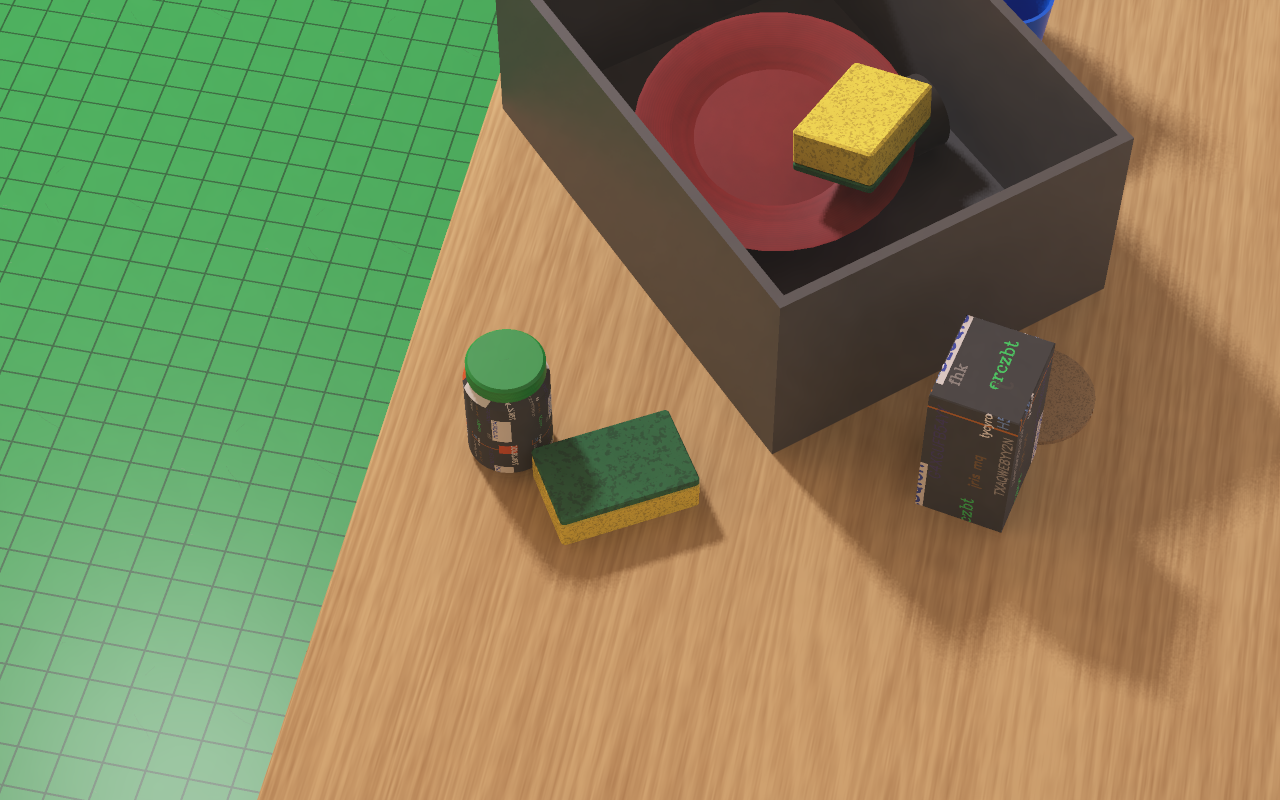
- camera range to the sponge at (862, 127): 2.08 m
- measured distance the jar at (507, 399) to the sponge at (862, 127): 0.34 m
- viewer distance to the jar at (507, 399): 1.98 m
